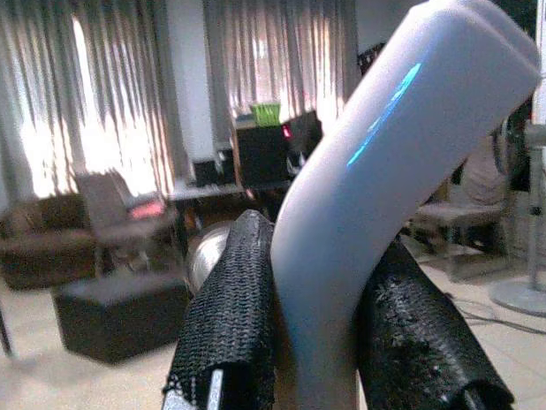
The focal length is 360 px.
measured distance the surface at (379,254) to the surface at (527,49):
4.4 centimeters.
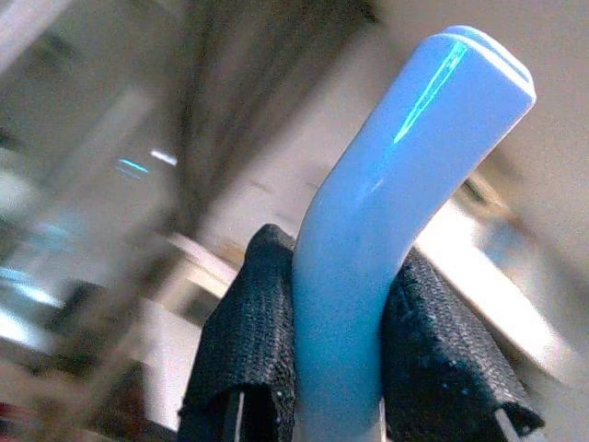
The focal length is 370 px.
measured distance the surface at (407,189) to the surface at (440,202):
0.9 centimeters.
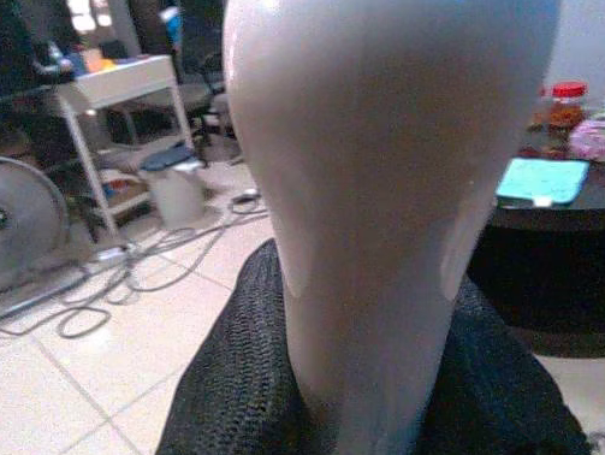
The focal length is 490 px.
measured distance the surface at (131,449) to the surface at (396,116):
112.5 centimeters.
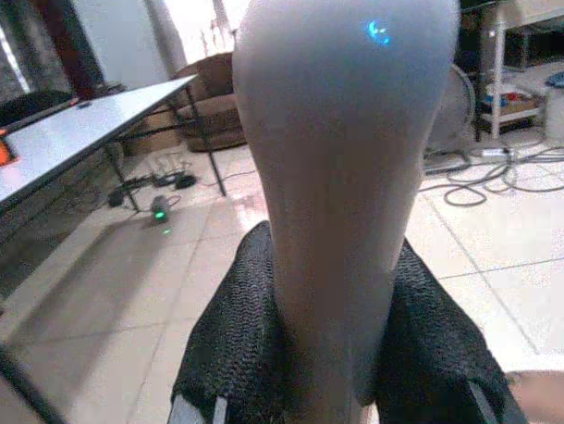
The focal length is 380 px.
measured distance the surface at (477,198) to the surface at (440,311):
153.7 centimeters.
